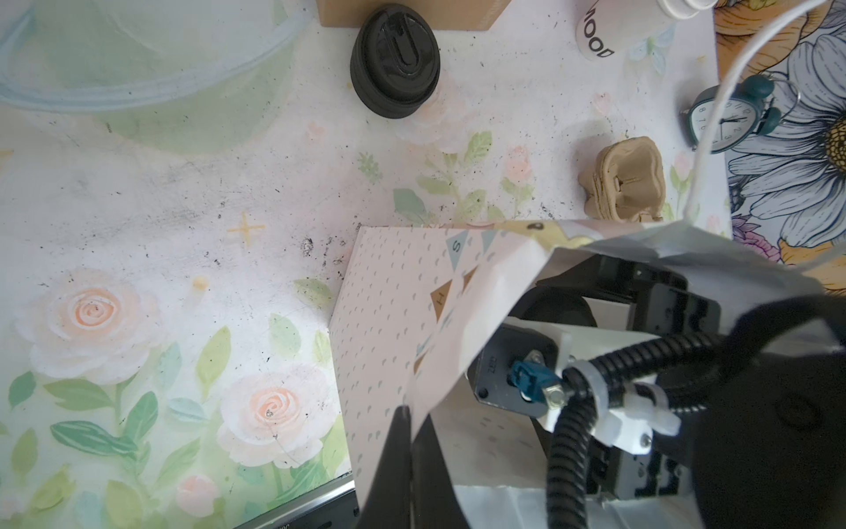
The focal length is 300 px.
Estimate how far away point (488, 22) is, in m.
0.352
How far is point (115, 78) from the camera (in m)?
0.254
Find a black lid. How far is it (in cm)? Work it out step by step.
Pixel: (395, 63)
Opposite edges: (354, 44), (437, 80)
Apparent size = √((437 − 354)² + (80 − 44)²) = 90 px
True size ≈ 8.6 cm
Depth = focal length × true size / apparent size = 300 × 8.6 / 90 = 28.7 cm
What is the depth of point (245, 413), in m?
0.296
